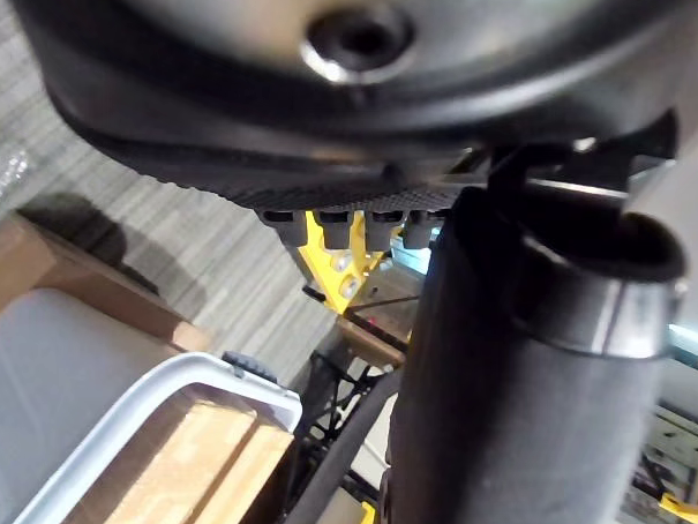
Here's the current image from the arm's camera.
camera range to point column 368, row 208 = 0.095 metres
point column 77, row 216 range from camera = 0.724 metres
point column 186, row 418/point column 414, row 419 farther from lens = Point column 186, row 418
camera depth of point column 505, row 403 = 0.049 metres
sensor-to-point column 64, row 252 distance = 0.594 metres
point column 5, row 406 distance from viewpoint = 0.423 metres
